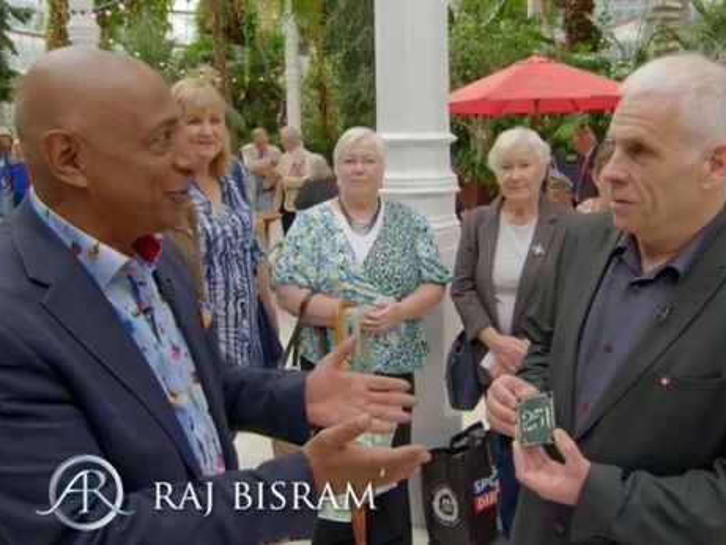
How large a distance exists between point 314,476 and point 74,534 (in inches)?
15.0

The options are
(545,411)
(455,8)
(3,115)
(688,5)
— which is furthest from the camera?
(3,115)

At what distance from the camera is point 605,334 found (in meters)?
1.76

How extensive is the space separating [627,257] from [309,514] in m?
0.96

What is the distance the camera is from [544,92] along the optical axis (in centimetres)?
711

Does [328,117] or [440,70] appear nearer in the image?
[440,70]

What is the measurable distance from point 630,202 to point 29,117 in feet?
3.93

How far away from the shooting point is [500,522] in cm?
369

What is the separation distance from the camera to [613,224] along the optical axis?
1917 mm

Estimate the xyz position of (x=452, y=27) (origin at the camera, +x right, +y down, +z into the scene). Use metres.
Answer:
(1.74, -4.73, 15.01)

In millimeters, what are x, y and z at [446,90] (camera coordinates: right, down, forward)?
(465, -1012, 4321)

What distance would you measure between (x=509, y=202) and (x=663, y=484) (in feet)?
7.22

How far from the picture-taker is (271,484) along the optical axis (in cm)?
131

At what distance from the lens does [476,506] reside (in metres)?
3.40

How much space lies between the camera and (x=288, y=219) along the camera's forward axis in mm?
9741

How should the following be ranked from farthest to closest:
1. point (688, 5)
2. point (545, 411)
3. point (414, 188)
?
point (688, 5)
point (414, 188)
point (545, 411)

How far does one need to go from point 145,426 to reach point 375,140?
2264mm

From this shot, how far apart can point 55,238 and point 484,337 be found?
7.58 ft

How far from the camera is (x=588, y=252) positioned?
6.38ft

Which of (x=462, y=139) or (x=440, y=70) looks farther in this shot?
(x=462, y=139)

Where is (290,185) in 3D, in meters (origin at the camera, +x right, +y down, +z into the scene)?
(-0.89, -1.08, 9.71)

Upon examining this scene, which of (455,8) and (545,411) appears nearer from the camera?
(545,411)

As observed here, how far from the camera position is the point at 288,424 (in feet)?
5.58
